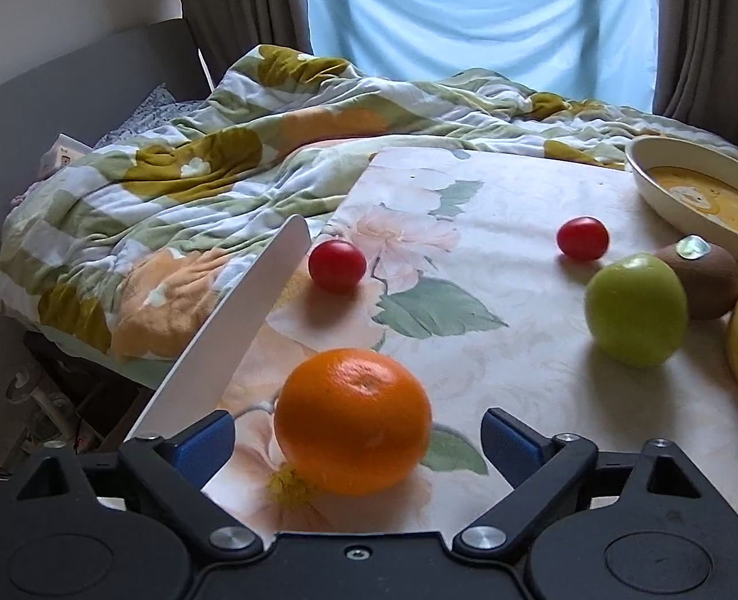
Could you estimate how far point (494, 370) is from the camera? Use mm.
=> approx. 194 mm
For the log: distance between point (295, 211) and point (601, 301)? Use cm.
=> approx. 59.0 cm
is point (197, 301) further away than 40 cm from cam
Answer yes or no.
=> yes
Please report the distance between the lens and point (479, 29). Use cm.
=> approx. 126.7 cm
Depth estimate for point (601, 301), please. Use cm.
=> approx. 17.5 cm
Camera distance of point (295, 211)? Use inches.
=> approx. 27.5 in
